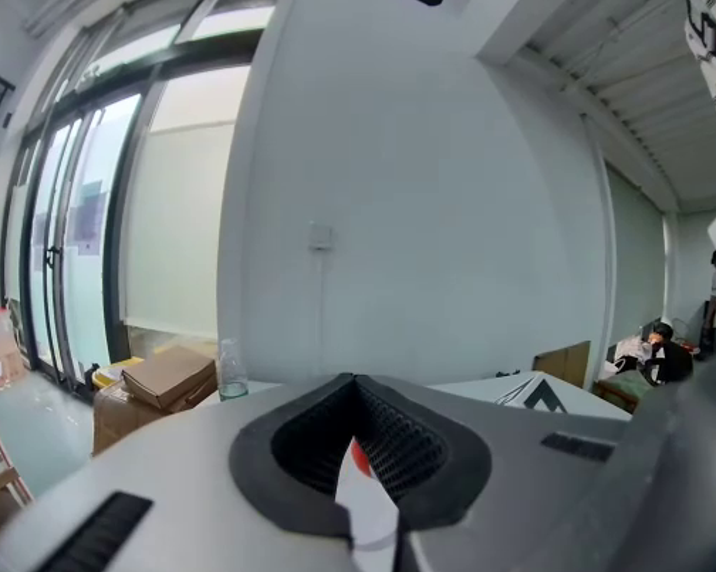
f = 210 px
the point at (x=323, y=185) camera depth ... 701mm.
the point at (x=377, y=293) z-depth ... 750mm.
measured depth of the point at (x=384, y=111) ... 704mm.
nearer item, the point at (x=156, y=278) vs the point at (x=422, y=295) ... The point at (x=422, y=295).
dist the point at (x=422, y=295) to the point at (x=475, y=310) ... 243mm.
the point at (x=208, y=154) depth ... 899mm.
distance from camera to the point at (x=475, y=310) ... 805mm.
